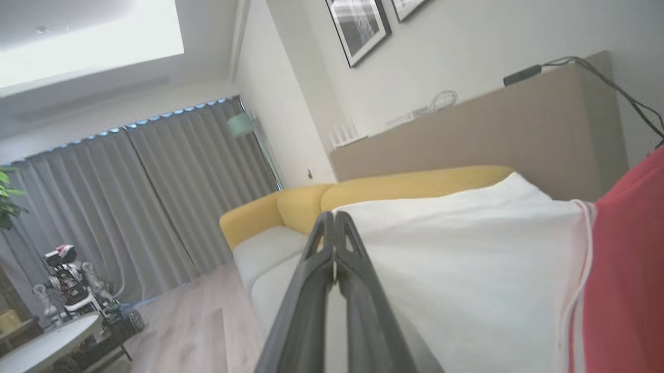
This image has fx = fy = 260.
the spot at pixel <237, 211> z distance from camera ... 2.73 m.
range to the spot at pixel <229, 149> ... 3.60 m.
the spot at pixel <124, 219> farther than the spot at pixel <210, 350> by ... 1.46 m.
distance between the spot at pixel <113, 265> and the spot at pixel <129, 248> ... 0.25 m.
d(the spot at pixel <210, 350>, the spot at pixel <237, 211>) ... 1.38 m.
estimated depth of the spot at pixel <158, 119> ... 3.29 m.
